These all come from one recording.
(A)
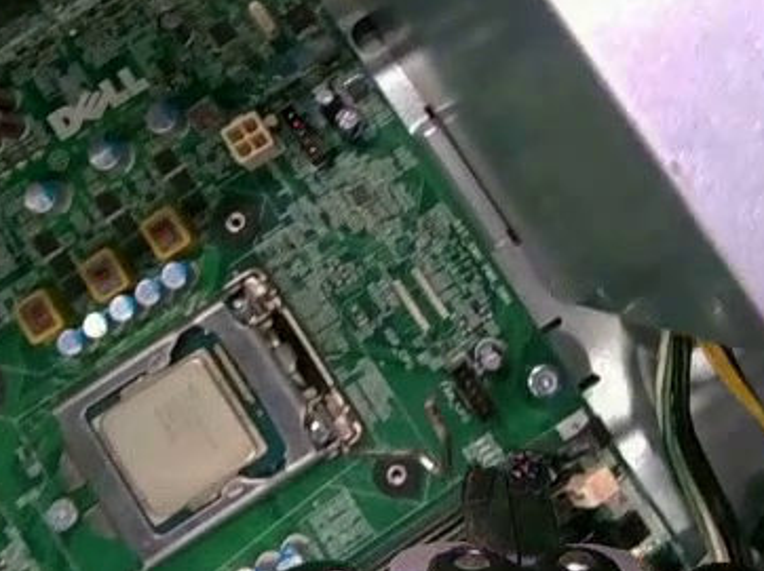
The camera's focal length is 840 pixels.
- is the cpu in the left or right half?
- Left
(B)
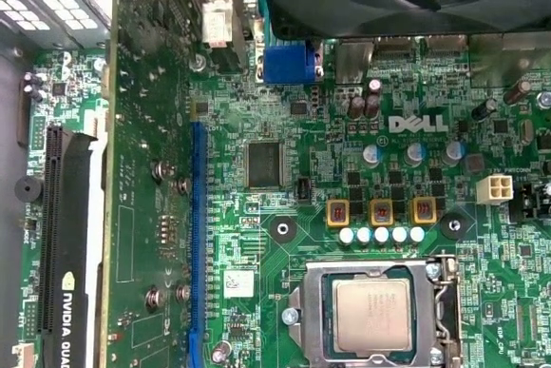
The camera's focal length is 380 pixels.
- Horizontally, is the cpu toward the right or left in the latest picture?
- Right
